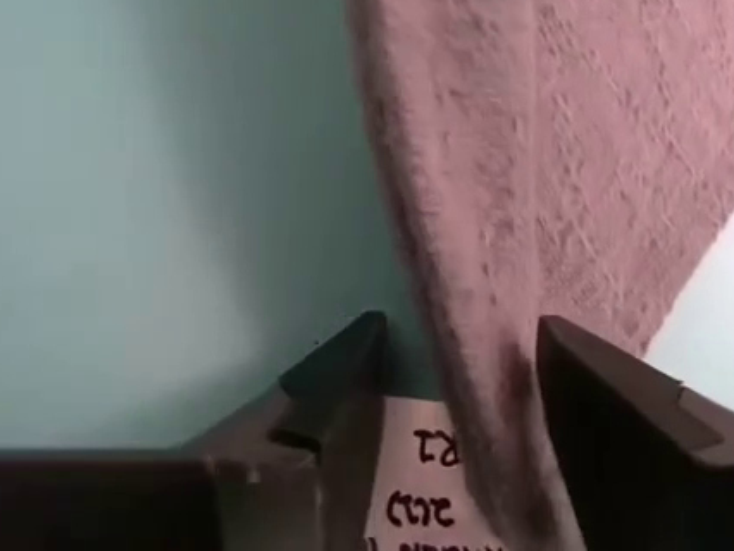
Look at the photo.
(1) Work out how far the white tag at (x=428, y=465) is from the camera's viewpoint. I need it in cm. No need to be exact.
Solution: 10
